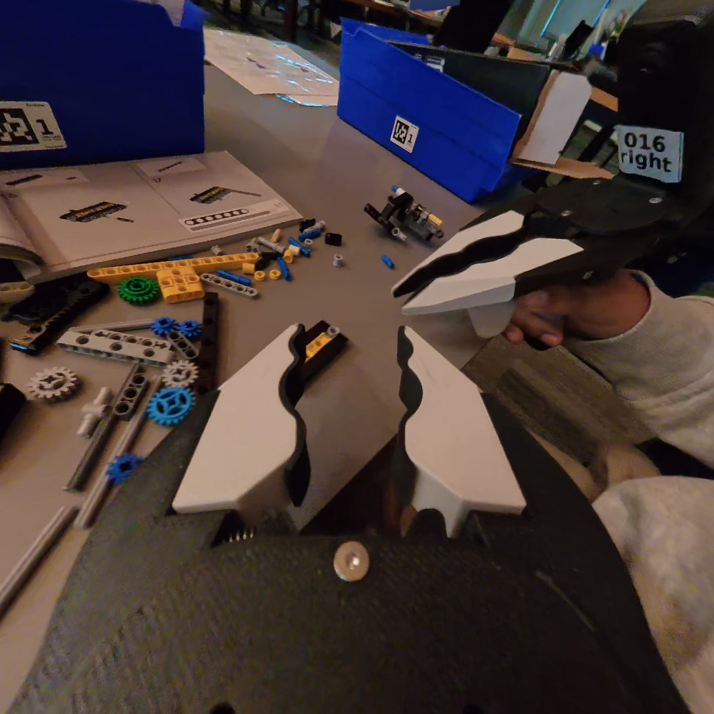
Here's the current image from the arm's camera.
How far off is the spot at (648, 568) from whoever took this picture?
135 millimetres

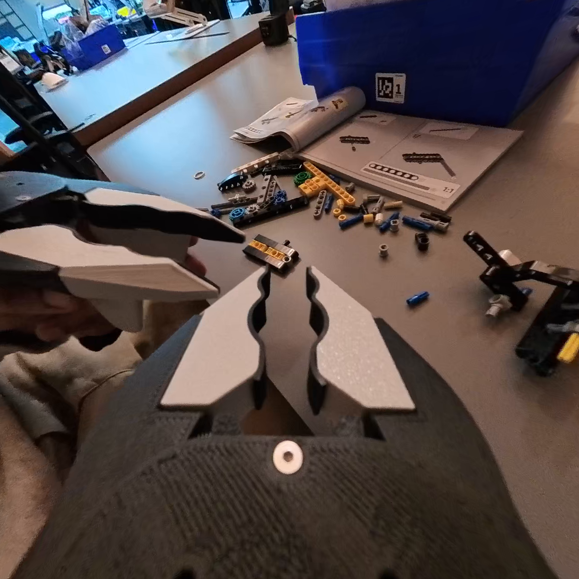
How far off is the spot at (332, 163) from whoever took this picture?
279 millimetres

